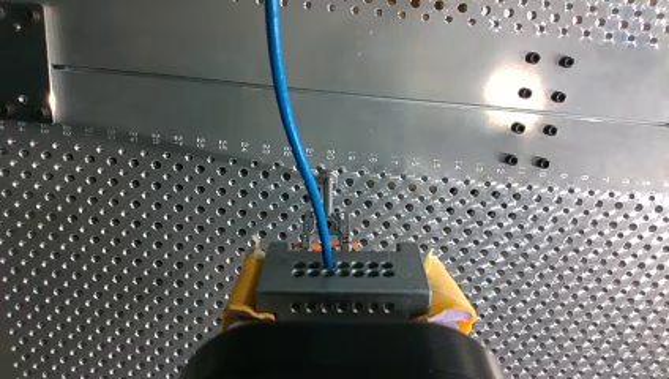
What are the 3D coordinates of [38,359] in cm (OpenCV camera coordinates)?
(-31.4, 16.5, 50.3)

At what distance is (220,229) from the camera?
0.465 m

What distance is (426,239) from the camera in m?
0.467

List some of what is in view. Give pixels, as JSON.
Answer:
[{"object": "grey connector", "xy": [343, 273]}, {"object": "clip post", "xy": [325, 209]}]

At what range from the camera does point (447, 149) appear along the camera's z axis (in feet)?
1.443

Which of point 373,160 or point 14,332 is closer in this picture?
point 373,160

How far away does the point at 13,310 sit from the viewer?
485 mm

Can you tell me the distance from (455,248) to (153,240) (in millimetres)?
296

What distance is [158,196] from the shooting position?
17.72 inches

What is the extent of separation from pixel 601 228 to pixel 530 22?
0.209 metres

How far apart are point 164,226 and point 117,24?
7.22 inches

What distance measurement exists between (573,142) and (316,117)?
9.35 inches

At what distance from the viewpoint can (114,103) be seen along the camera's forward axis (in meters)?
0.424

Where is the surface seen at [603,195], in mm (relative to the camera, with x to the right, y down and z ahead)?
(255, -7, 455)

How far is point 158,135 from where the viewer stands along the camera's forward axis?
1.419 ft

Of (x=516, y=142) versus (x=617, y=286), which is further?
(x=617, y=286)

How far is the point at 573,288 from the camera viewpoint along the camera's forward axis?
1.591 feet

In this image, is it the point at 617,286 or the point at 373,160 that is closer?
the point at 373,160
